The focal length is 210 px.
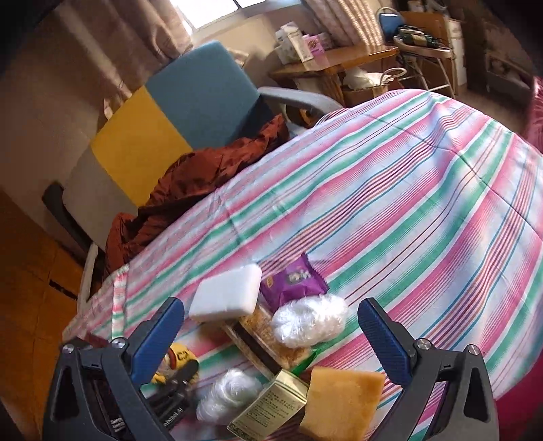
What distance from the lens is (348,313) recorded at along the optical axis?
0.177 m

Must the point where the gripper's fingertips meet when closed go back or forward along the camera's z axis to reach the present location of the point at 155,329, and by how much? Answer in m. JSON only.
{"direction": "back", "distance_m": 0.052}

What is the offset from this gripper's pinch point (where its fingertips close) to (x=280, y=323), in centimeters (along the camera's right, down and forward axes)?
(0.7, 3.5, 3.5)

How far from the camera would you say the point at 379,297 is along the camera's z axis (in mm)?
172

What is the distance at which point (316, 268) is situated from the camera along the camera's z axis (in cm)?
21.9

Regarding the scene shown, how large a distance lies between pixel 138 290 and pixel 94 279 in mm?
980

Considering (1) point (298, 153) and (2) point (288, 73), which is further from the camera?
(2) point (288, 73)

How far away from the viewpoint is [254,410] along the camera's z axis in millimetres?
120

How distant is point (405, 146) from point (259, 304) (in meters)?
0.306

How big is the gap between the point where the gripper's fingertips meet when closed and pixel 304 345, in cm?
5.9

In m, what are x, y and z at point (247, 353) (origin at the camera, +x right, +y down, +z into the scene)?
(-0.022, 0.113, 0.181)

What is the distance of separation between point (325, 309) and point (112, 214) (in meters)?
1.058

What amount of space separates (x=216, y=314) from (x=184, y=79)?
2.927ft

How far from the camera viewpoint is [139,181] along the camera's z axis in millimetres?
774

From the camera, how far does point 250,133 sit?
31.99 inches

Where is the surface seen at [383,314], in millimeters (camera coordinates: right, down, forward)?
(55, 37, 86)

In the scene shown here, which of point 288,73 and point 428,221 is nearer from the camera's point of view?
point 428,221

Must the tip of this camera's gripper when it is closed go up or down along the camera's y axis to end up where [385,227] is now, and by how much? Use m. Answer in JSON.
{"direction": "up", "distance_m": 0.047}

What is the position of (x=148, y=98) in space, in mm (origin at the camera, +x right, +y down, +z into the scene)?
(-508, -579, 615)

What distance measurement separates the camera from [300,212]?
0.271 m

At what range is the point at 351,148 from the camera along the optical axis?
0.296m

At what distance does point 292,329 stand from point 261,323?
49 millimetres

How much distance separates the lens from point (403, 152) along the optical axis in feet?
0.806

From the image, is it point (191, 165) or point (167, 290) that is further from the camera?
point (191, 165)

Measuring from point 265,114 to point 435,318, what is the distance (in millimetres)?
904

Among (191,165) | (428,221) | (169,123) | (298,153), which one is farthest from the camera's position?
(169,123)

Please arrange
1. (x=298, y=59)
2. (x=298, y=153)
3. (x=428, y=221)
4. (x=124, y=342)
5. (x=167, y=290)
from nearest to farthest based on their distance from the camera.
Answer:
(x=124, y=342) < (x=428, y=221) < (x=167, y=290) < (x=298, y=153) < (x=298, y=59)
